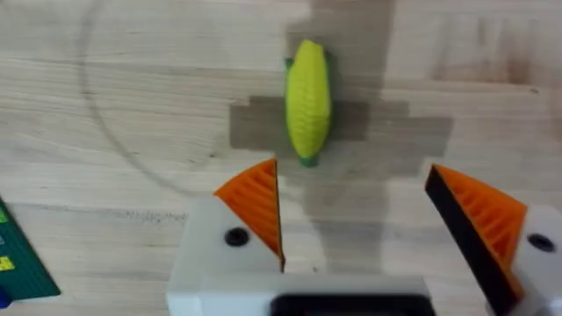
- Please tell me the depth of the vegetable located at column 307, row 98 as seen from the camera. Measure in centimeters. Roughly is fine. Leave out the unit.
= 23
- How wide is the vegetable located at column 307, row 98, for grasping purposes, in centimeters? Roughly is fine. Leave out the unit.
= 3
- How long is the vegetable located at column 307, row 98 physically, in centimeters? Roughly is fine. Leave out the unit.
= 9
